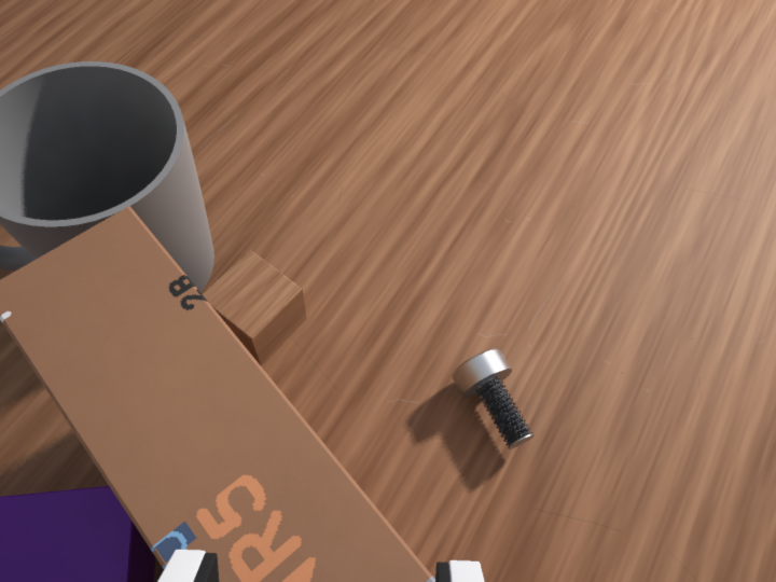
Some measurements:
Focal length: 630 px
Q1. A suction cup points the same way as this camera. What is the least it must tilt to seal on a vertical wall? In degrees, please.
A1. About 62°.

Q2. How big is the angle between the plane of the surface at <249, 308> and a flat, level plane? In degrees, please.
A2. About 0°.

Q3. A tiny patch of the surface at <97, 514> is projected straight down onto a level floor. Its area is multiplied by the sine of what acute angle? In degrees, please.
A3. About 90°.

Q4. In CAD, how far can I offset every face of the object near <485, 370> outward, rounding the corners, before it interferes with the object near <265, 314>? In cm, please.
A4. About 6.8 centimeters.

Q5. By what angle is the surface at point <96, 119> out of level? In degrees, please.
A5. About 87°.

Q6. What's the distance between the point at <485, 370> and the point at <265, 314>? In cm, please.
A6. About 8.8 centimeters.

